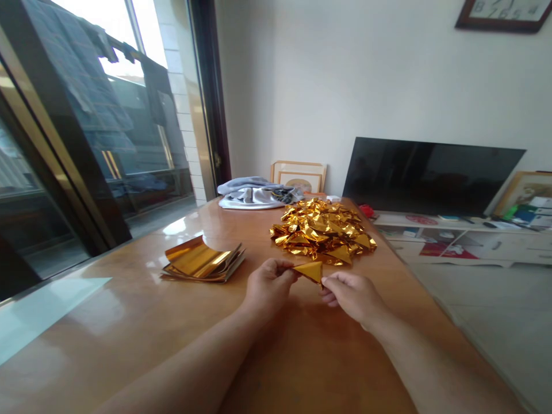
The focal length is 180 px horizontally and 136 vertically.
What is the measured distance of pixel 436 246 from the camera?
5.805 feet

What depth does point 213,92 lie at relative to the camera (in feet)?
4.055

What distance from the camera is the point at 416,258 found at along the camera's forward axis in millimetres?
1393

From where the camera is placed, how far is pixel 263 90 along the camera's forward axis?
1.383 metres

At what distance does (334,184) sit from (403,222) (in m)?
0.702

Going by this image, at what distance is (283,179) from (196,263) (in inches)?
53.56

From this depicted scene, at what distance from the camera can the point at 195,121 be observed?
132.7 centimetres

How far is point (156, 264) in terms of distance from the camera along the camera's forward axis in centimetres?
50.8

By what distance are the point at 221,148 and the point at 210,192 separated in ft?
1.539

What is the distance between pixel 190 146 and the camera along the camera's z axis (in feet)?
4.885

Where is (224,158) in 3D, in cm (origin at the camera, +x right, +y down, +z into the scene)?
(-36.2, -47.5, 146.5)

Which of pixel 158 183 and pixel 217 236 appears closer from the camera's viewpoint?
pixel 158 183

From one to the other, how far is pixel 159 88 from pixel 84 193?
2.215 meters

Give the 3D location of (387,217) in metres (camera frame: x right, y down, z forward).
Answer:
(0.933, 0.121, 1.391)

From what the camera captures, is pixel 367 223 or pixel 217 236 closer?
pixel 367 223

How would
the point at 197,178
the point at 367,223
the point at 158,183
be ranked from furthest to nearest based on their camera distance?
the point at 197,178 → the point at 158,183 → the point at 367,223

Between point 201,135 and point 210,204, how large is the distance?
70.0 centimetres

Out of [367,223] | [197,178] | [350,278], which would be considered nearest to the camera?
[350,278]

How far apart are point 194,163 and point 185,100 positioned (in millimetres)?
509

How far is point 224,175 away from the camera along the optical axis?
1555 mm

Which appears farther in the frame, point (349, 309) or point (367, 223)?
point (367, 223)

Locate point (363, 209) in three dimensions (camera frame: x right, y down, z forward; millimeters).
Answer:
(685, 24, 1330)

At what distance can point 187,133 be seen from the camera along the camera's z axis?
1.440 meters
